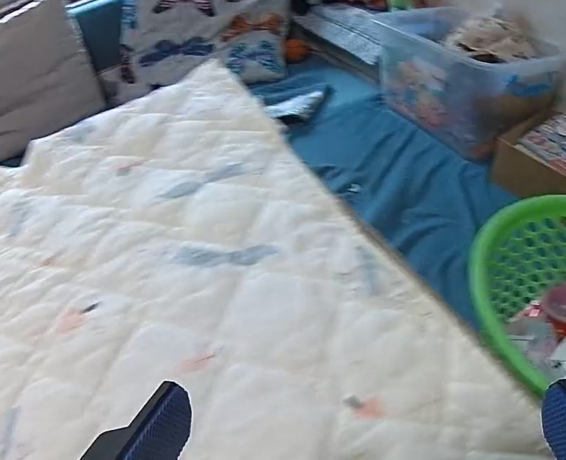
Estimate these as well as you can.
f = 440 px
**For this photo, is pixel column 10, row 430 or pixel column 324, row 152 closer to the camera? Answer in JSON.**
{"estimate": "pixel column 10, row 430"}

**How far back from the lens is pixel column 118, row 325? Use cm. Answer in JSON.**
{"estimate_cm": 29.7}

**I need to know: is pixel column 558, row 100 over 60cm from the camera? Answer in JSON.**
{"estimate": true}

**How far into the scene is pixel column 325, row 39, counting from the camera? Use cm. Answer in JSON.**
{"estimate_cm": 138.8}

